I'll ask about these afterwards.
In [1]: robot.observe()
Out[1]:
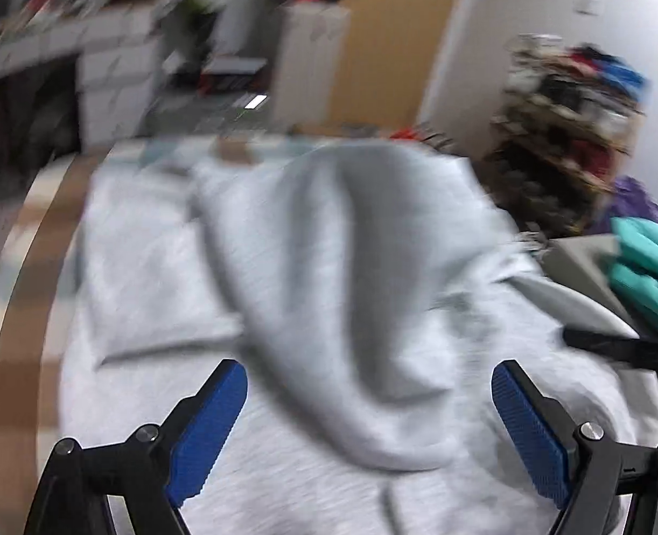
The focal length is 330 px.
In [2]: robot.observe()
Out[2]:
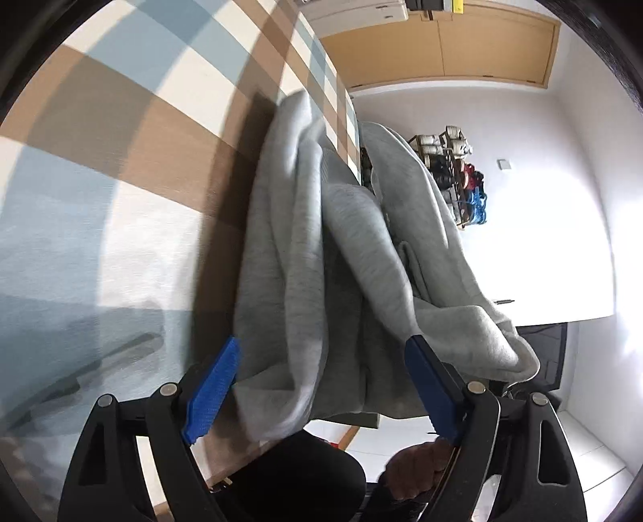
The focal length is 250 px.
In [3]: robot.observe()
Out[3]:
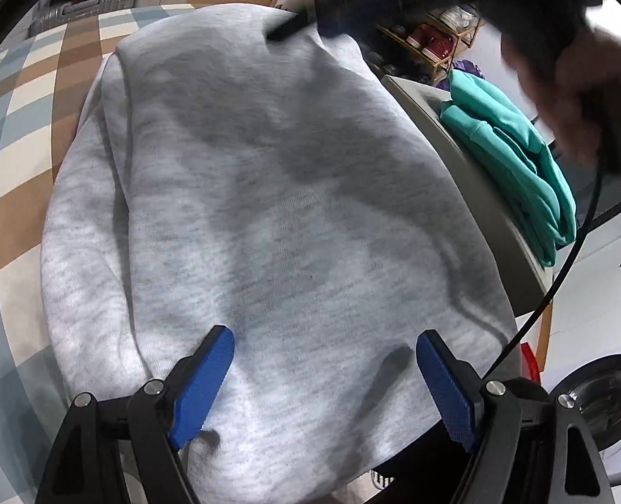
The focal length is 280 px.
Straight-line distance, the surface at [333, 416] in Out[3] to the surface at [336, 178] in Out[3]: 0.1 m.
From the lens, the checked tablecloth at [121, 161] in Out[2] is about 0.1 m away.
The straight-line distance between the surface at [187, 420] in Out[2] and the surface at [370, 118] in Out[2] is 2.2 m.
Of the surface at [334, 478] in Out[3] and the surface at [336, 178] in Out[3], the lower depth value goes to the surface at [334, 478] in Out[3].
